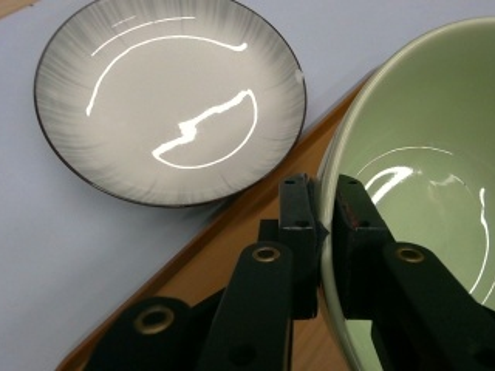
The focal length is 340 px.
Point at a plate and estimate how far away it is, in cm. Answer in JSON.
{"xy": [166, 99], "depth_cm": 25.7}
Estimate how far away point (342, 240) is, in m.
0.081
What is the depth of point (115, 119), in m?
0.243
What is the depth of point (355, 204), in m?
0.087
